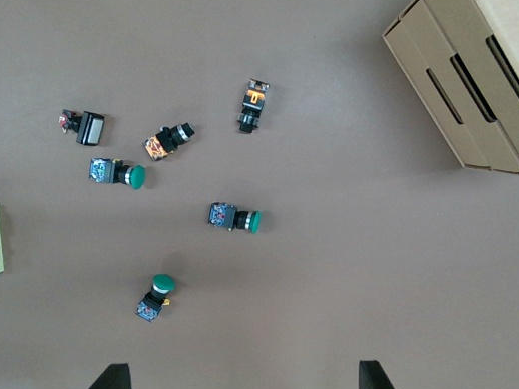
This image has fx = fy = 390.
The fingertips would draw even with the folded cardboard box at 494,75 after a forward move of 24 centimeters.
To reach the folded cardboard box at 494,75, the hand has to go right.
